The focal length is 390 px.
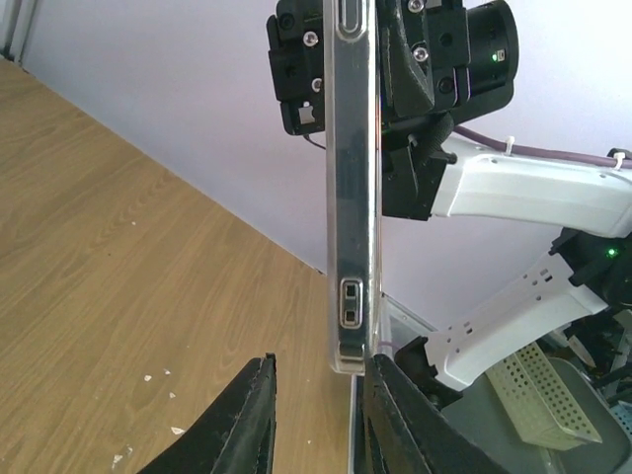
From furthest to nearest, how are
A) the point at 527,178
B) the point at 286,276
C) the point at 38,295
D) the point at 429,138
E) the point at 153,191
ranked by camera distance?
the point at 286,276, the point at 153,191, the point at 38,295, the point at 527,178, the point at 429,138

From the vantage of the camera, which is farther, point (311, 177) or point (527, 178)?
point (311, 177)

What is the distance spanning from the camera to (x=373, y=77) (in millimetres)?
92

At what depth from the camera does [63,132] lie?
56.1 cm

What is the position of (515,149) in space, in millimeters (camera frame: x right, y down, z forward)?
(169, -77, 323)

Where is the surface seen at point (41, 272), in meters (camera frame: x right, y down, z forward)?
(-0.288, 0.033, 0.405)

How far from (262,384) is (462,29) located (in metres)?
0.193

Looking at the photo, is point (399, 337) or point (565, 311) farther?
point (399, 337)

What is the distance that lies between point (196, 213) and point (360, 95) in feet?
1.877

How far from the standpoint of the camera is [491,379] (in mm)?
846

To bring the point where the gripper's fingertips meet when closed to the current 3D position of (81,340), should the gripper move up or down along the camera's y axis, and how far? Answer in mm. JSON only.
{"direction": "down", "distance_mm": 65}

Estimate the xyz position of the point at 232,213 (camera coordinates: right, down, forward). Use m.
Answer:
(-0.146, -0.049, 0.692)

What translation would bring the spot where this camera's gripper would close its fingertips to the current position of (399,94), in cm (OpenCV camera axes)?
(3.7, -10.0, 7.9)

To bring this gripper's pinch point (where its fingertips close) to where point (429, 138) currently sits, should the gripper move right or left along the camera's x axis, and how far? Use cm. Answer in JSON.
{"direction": "right", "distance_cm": 8.0}

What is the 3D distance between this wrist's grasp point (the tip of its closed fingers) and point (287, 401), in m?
0.434

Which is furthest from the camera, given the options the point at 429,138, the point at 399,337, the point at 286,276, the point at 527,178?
the point at 399,337

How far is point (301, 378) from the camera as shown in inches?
20.99

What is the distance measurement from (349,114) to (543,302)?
40.0 cm

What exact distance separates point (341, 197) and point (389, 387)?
46 mm

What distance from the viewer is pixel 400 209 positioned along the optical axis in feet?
1.033

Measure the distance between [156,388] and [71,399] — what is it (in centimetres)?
7.8

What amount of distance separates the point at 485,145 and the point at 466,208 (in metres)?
0.055

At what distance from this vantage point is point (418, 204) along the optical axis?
31.3 cm

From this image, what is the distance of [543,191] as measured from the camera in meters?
0.322

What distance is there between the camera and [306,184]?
71.5cm

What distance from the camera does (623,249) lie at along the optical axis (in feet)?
1.159

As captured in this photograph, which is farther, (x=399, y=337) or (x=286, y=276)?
(x=399, y=337)
